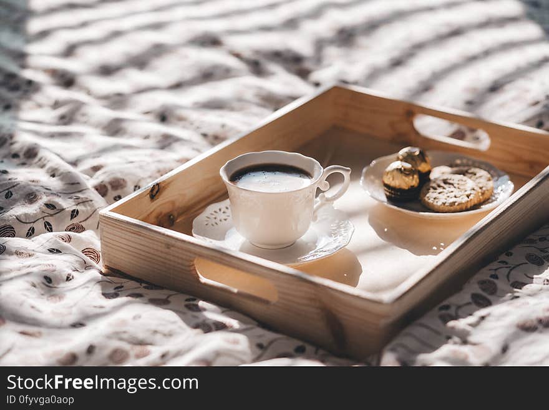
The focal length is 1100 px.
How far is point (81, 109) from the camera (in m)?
1.36
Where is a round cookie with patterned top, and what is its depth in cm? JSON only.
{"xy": [450, 193], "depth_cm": 108.7}
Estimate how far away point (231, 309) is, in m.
0.95
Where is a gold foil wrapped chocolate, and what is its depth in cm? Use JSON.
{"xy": [400, 181], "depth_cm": 109.6}
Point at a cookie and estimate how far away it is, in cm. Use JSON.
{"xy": [471, 175], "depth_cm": 112.6}
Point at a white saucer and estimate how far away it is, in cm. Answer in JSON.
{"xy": [291, 255], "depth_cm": 99.6}
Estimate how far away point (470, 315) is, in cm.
92.9
